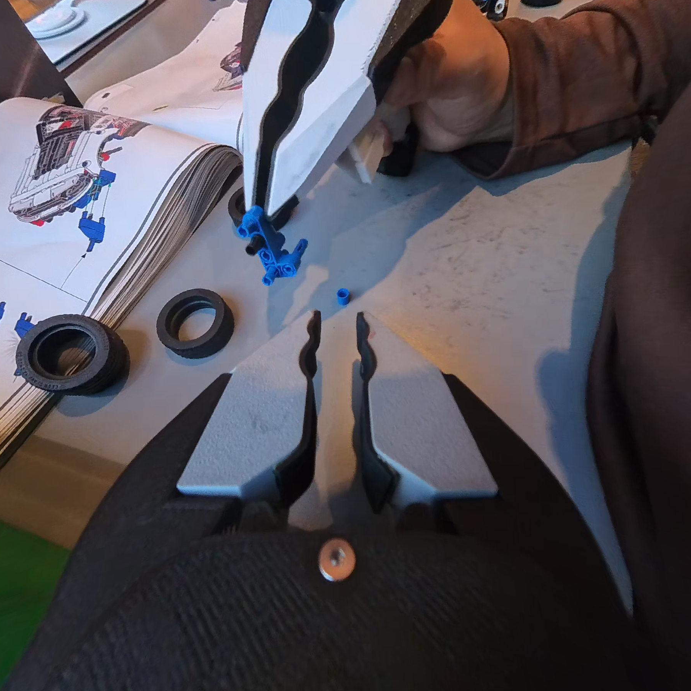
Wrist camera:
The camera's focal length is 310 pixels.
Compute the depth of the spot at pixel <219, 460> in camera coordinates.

2.7 in

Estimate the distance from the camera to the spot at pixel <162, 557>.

2.1 in

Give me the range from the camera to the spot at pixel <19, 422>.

6.5 in

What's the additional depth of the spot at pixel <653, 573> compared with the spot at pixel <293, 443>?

2.0 in

